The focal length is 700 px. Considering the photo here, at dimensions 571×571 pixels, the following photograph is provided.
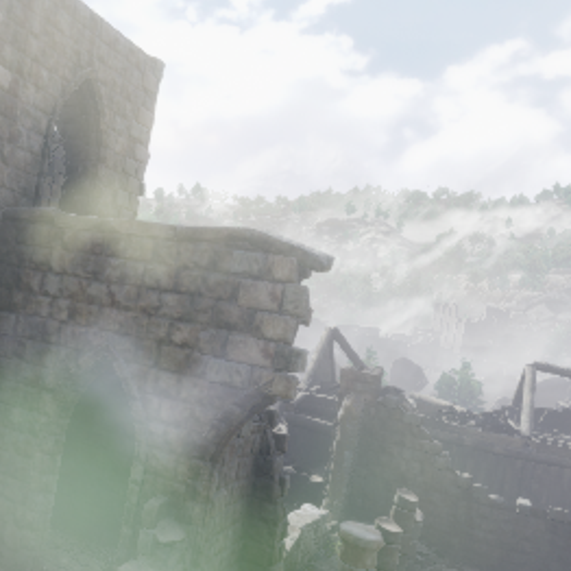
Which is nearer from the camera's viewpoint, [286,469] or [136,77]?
[136,77]

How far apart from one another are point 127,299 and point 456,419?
2328cm

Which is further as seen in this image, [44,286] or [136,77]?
[136,77]

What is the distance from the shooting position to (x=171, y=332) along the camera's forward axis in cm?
1103

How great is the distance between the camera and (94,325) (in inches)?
451

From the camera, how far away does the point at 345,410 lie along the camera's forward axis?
82.8ft

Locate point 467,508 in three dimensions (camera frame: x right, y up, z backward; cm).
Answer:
(572, -745, -2511)

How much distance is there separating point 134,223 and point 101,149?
444cm

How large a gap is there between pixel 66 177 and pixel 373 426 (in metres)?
14.5

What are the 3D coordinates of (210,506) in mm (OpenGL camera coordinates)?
(-1231, -3432, -10803)

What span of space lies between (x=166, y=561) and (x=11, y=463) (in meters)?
3.55

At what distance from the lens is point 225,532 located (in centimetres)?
1240

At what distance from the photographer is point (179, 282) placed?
36.3 feet

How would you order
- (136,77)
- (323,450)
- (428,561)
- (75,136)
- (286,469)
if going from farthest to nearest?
(323,450)
(286,469)
(428,561)
(75,136)
(136,77)

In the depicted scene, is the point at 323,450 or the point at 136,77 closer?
the point at 136,77

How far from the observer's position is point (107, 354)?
1129 cm

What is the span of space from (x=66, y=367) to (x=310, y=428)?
778 inches

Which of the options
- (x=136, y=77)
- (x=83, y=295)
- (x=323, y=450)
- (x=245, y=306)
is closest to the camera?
(x=245, y=306)

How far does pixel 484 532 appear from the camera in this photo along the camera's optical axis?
24.9m

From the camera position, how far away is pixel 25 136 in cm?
1260

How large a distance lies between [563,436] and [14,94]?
3085cm

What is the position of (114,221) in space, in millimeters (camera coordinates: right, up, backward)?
(-2940, 1106, -11502)

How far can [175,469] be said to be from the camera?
424 inches
